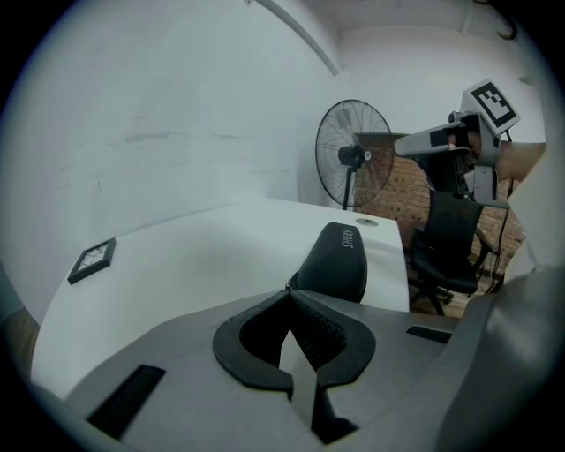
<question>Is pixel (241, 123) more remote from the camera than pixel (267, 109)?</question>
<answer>no</answer>
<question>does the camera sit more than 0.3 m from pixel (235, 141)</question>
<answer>yes</answer>
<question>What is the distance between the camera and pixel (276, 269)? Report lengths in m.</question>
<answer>0.190</answer>
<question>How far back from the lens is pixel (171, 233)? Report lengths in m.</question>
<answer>0.283</answer>
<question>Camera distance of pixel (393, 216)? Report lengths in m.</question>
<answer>1.456</answer>
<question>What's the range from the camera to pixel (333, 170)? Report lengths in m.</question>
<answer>0.864</answer>
